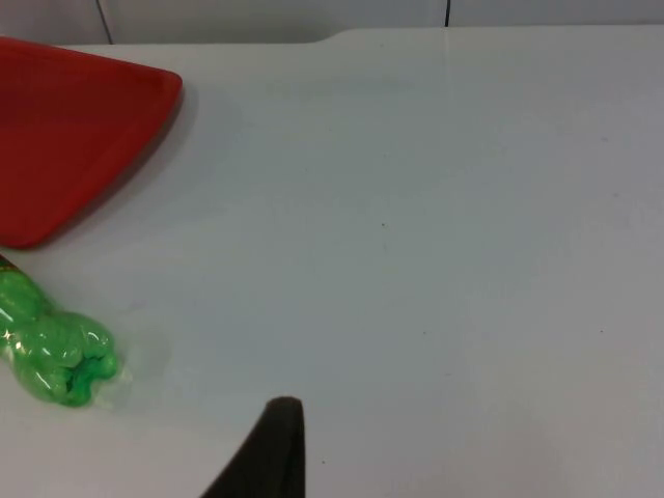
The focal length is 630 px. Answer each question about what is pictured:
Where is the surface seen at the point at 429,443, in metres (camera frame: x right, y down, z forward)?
(0.063, 0.113, 0.405)

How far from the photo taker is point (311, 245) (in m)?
0.518

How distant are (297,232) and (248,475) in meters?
0.445

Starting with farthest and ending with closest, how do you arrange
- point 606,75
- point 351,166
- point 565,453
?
point 606,75, point 351,166, point 565,453

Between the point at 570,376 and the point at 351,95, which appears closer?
the point at 570,376

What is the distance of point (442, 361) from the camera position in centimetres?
44.3

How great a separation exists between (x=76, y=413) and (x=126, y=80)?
0.379 meters

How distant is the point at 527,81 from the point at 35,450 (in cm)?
54.9

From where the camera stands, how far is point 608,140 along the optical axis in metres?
0.582

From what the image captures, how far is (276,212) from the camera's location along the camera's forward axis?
0.544m

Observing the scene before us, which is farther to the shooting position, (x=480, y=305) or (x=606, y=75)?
(x=606, y=75)

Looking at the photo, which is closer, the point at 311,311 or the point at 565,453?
the point at 565,453

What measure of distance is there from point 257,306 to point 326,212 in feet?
0.364

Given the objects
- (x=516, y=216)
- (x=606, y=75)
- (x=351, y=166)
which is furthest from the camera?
(x=606, y=75)

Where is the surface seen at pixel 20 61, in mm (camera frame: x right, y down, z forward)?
(-341, -226, 701)

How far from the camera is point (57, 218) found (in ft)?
1.729

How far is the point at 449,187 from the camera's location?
55.4 centimetres

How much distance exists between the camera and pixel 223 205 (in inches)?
21.77

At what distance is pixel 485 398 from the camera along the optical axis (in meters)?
0.423

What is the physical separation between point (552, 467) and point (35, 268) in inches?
16.28

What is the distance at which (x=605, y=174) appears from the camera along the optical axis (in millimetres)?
554

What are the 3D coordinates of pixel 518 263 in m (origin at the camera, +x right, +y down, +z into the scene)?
(0.146, -0.003, 0.496)

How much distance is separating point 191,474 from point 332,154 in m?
0.316
